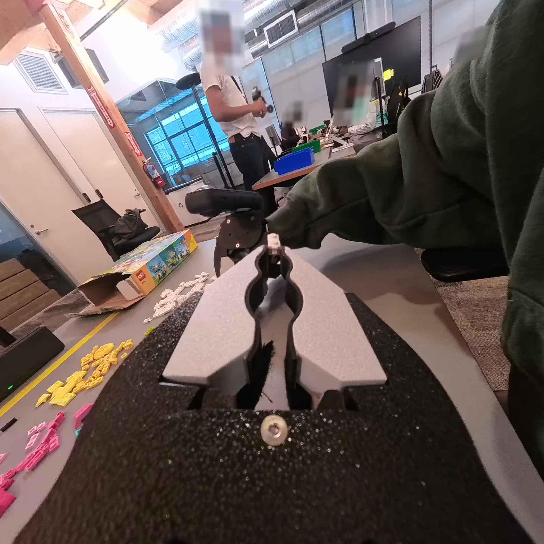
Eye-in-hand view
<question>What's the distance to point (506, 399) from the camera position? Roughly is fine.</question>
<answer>Its depth is about 18 cm.</answer>
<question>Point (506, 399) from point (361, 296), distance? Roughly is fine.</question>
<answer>I get 15 cm.</answer>
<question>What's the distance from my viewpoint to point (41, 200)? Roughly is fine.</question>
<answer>Its depth is about 325 cm.</answer>
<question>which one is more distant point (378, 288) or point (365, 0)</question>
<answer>I think point (365, 0).</answer>
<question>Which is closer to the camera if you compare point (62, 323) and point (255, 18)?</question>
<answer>point (62, 323)</answer>
